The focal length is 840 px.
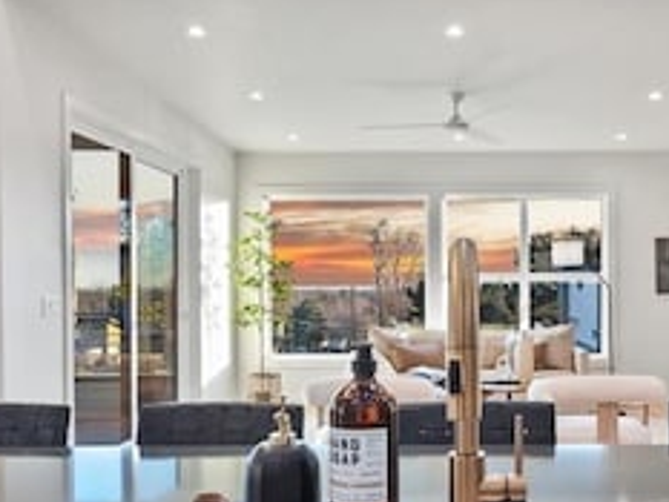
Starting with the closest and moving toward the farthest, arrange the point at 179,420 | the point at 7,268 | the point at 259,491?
1. the point at 259,491
2. the point at 179,420
3. the point at 7,268

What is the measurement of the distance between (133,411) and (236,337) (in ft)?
9.23

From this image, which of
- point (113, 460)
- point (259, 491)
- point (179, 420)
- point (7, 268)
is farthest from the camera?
point (7, 268)

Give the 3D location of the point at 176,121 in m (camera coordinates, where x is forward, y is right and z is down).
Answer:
(6.75, -1.15, -0.98)

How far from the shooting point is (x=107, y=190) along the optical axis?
5.61 meters

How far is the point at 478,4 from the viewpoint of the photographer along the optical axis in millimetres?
4055

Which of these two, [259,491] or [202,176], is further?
[202,176]

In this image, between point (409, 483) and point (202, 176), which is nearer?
point (409, 483)

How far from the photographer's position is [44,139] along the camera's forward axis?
450cm

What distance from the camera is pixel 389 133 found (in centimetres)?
743

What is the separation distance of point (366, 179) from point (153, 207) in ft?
8.60

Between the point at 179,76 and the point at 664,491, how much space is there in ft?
15.8

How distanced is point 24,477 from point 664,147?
732 centimetres

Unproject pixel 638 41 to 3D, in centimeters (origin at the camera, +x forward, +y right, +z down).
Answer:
(451, 171, -117)

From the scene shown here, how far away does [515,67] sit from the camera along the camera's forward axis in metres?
5.15

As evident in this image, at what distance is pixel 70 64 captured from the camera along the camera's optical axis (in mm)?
4804

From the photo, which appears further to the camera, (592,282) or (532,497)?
(592,282)

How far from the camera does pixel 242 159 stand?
342 inches

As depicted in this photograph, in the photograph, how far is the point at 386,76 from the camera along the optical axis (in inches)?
216

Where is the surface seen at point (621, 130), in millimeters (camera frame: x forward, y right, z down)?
(7004, 2500, -1040)

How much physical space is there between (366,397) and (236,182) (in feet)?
25.3

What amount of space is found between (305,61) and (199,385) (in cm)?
330

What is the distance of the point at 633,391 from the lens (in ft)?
15.5
